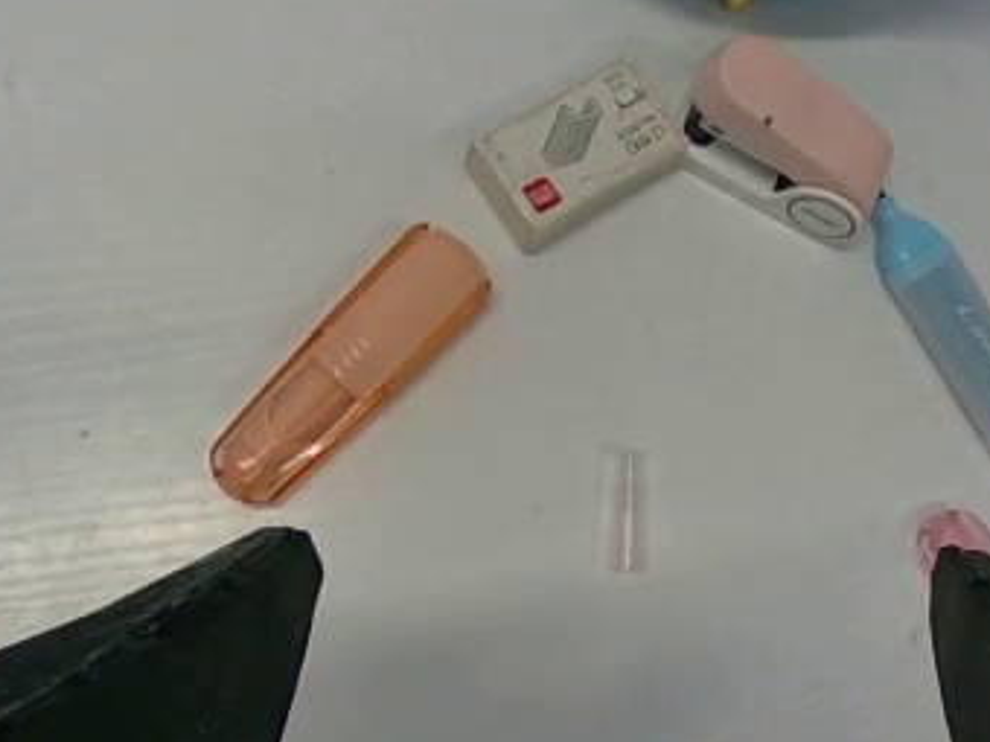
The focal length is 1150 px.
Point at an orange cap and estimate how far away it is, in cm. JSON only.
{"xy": [347, 362], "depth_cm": 28.1}
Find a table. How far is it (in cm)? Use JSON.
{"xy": [24, 82], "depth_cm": 27.8}
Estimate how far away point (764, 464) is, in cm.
32.6
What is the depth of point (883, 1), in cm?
36.2
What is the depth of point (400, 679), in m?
0.29
